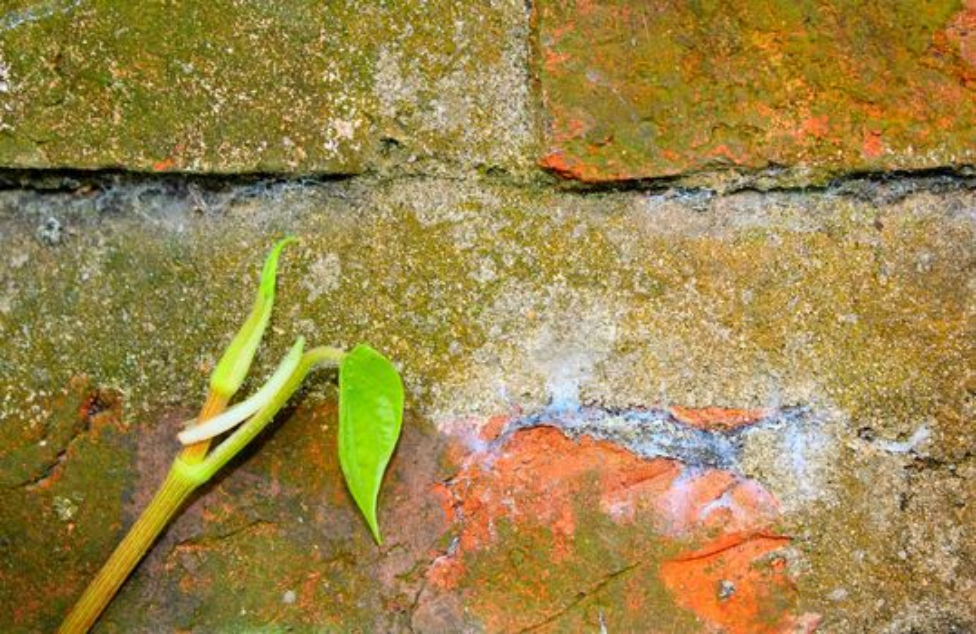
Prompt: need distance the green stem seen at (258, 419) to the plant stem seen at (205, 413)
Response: About 0.7 centimetres.

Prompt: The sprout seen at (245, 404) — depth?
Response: The camera is 24.1 centimetres from the sprout seen at (245, 404).

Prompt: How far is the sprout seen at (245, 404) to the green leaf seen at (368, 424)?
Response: About 1.6 centimetres apart.

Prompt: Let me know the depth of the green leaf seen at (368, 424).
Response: Somewhere near 24.1 centimetres.

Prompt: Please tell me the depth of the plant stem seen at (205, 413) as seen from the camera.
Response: Maybe 24.3 centimetres.

